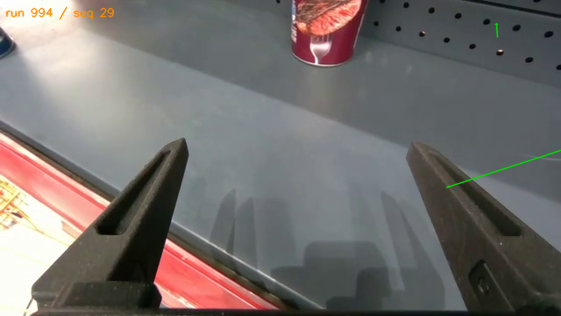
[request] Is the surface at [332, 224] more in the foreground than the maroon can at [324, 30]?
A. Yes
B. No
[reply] A.
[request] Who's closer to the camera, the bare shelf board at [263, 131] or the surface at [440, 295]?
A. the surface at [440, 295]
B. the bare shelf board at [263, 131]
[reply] A.
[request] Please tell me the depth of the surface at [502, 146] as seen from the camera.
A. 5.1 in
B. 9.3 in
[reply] B.
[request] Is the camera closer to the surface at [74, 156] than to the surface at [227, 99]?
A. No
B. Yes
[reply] B.
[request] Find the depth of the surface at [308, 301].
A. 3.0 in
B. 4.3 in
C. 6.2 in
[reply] C.
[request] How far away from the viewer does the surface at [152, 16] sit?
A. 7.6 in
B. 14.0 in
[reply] B.
